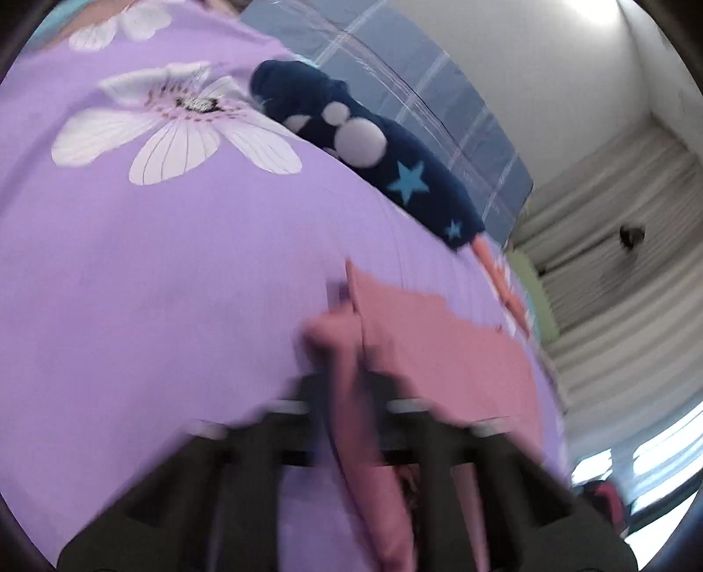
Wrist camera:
### What depth would a depth sensor at the camera report for the spot at 131,364, in cm?
6.8 centimetres

### Less than 7 centimetres from the camera: is that where the spot at 255,162 is?
no

### Work out how far the spot at 310,59 is from the camera's viewpoint. Measure in cm.
50.7 centimetres

